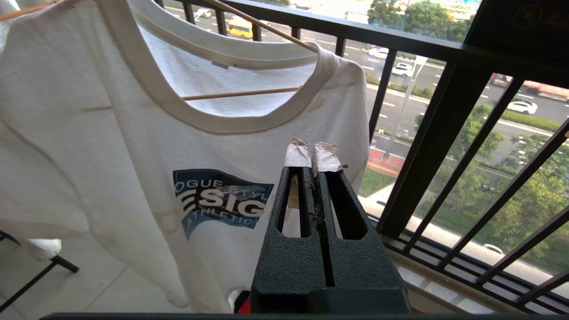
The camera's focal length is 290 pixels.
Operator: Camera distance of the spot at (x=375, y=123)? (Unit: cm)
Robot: 71.4 cm
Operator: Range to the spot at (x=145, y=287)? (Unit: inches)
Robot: 38.6 in
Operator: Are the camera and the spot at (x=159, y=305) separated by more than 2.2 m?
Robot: no
